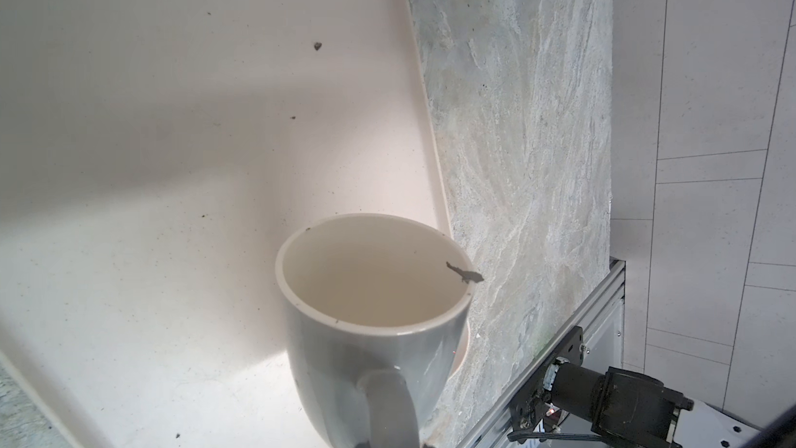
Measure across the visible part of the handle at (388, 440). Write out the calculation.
Physical size ≈ 1.3 cm
Edge pixels: (370, 443), (419, 436)
Size in the image = √((419 - 370)² + (443 - 436)²) = 49 px
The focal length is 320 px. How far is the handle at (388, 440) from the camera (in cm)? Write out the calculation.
Depth = focal length · physical size / size in the image = 320 · 1.3 / 49 = 8.5 cm
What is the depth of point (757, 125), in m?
0.455
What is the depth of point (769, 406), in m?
0.564
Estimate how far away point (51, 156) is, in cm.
13.9
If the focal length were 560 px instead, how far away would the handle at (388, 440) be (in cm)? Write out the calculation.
Depth = focal length · physical size / size in the image = 560 · 1.3 / 49 = 14.9 cm
